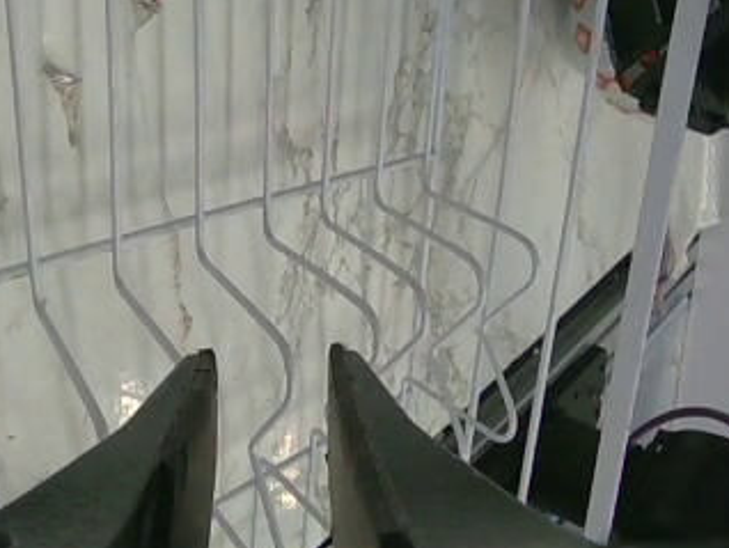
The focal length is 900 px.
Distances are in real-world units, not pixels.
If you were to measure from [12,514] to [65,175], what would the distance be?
0.626 feet

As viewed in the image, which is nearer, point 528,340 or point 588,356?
point 528,340

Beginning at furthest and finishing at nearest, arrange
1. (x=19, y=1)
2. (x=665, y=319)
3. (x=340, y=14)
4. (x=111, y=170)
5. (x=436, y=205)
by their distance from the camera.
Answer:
(x=665, y=319)
(x=436, y=205)
(x=340, y=14)
(x=111, y=170)
(x=19, y=1)

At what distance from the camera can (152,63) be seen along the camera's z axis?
0.883ft

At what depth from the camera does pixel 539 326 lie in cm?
57.9

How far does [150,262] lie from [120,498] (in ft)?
0.71

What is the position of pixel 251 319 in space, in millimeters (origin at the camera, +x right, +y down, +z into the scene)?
(-44, 17, 343)

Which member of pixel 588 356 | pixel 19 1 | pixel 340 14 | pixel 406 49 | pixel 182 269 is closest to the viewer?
pixel 19 1

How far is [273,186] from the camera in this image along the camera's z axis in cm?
33.4

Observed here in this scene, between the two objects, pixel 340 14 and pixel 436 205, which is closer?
pixel 340 14

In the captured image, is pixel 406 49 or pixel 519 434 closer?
pixel 406 49

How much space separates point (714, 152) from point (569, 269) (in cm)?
25.6

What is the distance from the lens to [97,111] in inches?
10.16

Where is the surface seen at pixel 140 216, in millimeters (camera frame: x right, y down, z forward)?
(-72, -18, 283)

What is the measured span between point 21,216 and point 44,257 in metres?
0.01

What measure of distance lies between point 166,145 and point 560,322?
0.38 metres

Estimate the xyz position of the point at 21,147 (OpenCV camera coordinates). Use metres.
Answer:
(-0.090, -0.033, 0.229)

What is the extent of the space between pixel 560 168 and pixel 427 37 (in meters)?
0.18

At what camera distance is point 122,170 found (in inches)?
10.68

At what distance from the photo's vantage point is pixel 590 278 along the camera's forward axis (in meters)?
0.63

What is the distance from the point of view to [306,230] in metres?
0.35

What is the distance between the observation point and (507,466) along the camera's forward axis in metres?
0.56

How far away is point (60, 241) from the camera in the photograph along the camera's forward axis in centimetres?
26.0
